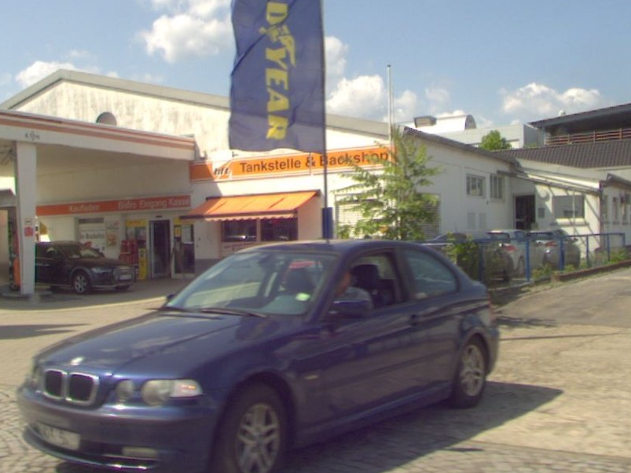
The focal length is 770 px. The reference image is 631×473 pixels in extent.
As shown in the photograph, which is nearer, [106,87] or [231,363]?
[231,363]

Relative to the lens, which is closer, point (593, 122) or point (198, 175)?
point (198, 175)

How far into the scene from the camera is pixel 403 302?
5.80 metres

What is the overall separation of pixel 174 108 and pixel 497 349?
2311cm

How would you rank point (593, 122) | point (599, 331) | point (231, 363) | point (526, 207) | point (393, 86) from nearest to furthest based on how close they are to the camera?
1. point (231, 363)
2. point (599, 331)
3. point (393, 86)
4. point (526, 207)
5. point (593, 122)

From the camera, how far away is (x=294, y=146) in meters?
10.7

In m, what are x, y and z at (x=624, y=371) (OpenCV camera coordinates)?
(3.39, 1.43, 8.70)

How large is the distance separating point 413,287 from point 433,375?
0.67m

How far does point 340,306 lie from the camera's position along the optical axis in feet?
16.3

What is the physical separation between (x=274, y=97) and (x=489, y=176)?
22.3m

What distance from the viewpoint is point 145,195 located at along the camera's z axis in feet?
94.4

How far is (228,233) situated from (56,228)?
23.5ft

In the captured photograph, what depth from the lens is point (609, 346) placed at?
34.9ft

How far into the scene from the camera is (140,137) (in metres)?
25.1

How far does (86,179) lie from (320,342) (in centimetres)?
2735

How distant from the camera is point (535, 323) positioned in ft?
43.7

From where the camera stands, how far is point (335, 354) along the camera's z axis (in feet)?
15.9

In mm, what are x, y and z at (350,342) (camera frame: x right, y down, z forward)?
(227, 662, 5041)

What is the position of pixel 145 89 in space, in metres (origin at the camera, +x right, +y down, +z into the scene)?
(-6.41, -5.34, 28.79)

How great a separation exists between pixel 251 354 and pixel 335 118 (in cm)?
2077

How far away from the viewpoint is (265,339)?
4539mm

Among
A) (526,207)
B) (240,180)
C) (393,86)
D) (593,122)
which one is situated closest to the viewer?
(393,86)

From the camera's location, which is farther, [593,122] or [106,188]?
[593,122]
